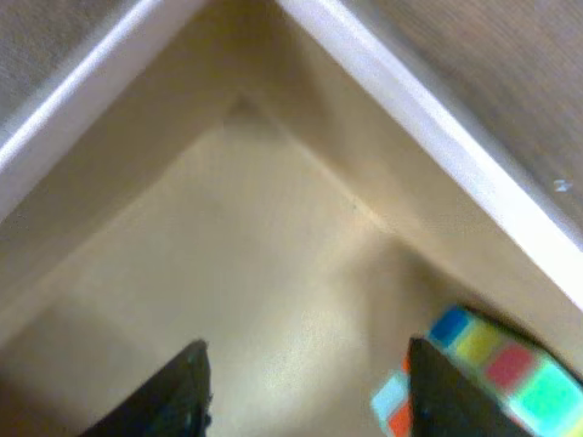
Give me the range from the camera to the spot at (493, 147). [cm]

17.3 cm or so.

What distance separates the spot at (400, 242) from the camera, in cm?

The camera is 17.0 cm from the spot at (400, 242).

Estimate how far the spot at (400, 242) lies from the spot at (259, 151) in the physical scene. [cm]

Around 7.1 cm, point to point.

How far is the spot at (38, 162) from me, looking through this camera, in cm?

Estimated at 15.4 cm.

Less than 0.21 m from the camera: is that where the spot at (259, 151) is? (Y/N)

Y

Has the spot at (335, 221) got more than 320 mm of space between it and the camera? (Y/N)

N

